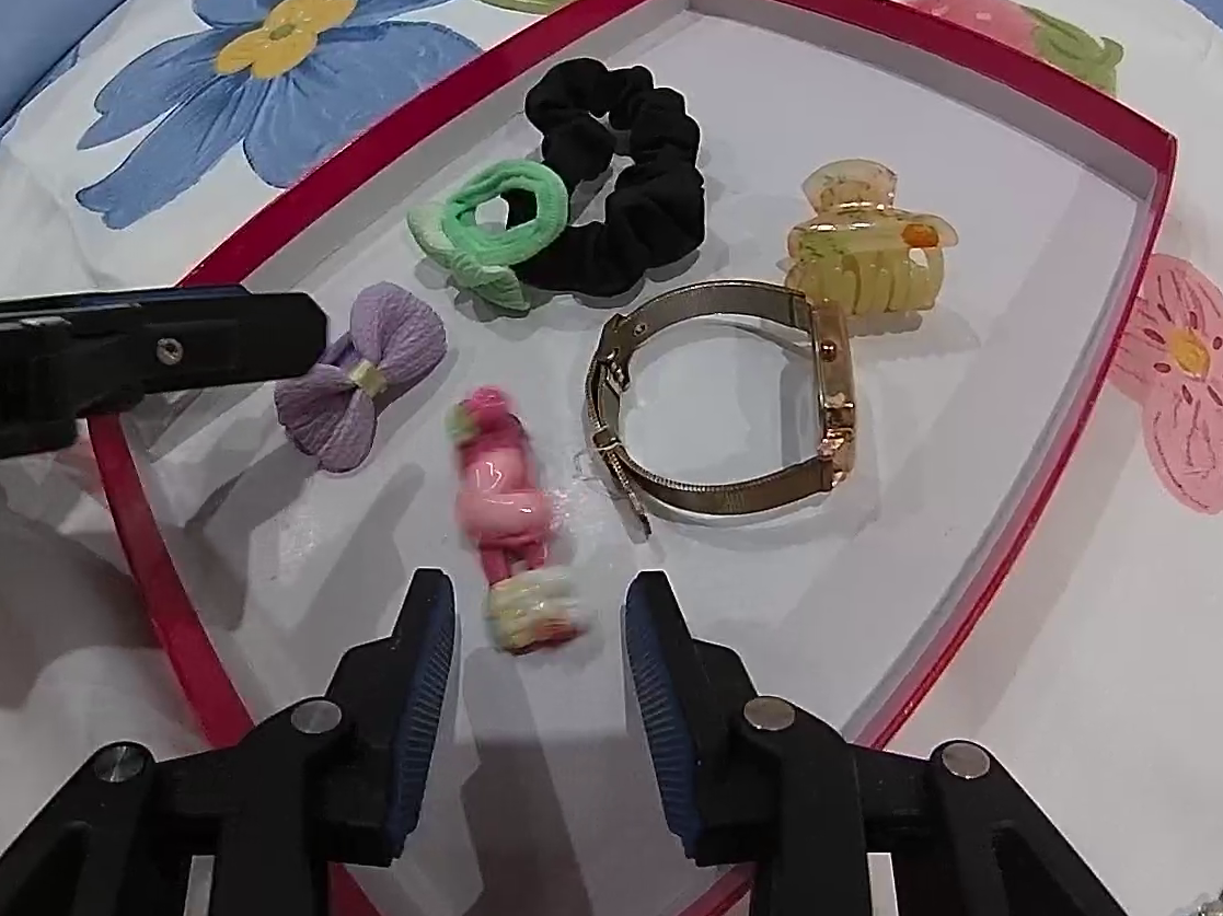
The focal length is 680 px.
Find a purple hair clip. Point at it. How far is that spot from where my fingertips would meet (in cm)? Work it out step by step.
Where the fingertips would meet: pixel (538, 600), depth ≈ 12.9 cm
Purple hair clip: pixel (393, 343), depth ≈ 17.6 cm
Forward = object depth − fingertip depth = 17.6 − 12.9 = 4.7 cm
Right of the fingertips ≈ -3.8 cm
Down from the fingertips ≈ -5.6 cm
Total distance = √(forward² + right² + down²) = √(4.7² + (-3.8)² + (-5.6)²) = 8.2 cm
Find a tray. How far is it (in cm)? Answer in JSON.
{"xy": [539, 891], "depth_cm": 10.7}
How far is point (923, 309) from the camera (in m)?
0.145
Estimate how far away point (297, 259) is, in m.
0.210
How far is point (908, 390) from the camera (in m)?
0.141
